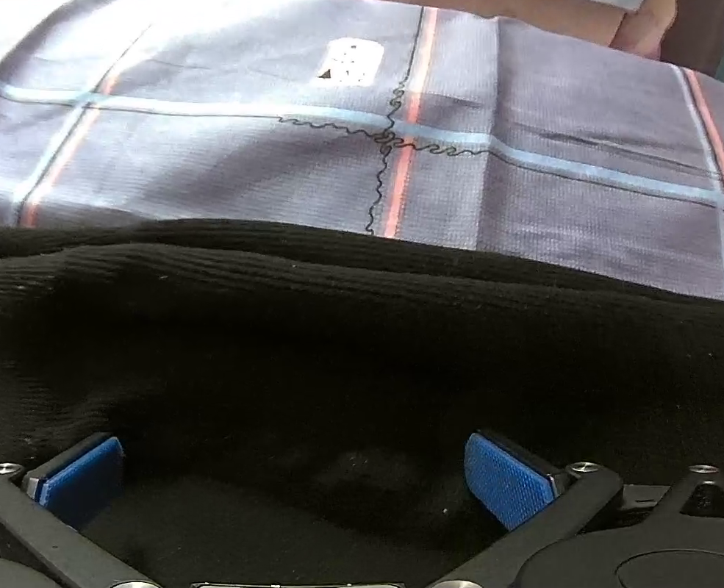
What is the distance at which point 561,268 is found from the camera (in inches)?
7.34

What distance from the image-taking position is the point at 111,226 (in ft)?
0.60

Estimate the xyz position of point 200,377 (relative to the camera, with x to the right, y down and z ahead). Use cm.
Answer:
(-4.8, 2.5, 15.9)

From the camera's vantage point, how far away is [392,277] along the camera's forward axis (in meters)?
0.16

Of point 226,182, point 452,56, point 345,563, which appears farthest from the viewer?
point 452,56

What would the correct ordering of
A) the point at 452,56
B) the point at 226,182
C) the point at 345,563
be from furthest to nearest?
1. the point at 452,56
2. the point at 226,182
3. the point at 345,563

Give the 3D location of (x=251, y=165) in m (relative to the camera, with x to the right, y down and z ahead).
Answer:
(-0.043, -0.051, 0.209)

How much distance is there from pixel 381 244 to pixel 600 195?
0.10m

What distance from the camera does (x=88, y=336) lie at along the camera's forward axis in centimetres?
16.0

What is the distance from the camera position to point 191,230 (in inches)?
7.22

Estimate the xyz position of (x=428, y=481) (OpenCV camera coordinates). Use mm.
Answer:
(20, 55, 155)

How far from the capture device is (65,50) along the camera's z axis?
0.812 feet

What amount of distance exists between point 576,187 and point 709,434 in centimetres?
10.9

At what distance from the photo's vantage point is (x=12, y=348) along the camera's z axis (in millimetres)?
158

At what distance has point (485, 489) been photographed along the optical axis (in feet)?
0.42

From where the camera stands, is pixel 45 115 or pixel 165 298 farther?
pixel 45 115

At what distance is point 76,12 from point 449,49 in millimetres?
218

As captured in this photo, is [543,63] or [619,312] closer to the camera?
[619,312]

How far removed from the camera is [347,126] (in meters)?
0.22

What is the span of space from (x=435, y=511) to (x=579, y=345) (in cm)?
6.5

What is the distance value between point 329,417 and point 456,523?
50mm

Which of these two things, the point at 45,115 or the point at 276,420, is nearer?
the point at 276,420

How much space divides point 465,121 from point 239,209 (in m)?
0.10
